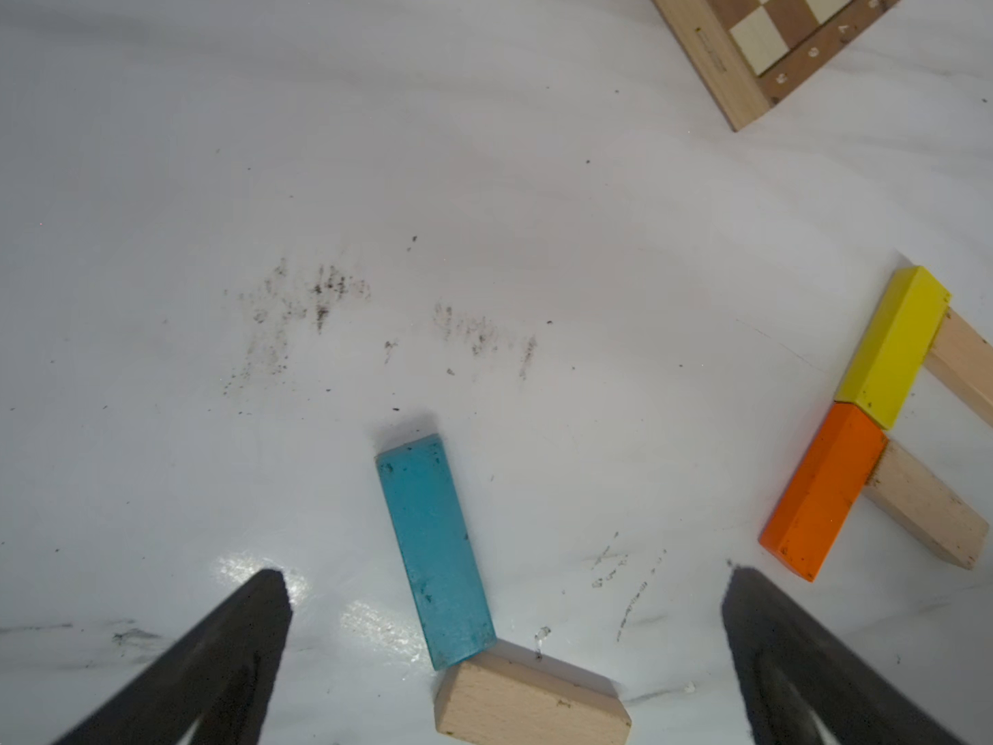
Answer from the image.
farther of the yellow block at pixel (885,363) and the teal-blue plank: the yellow block
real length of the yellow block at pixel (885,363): 3 inches
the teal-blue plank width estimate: 1 inch
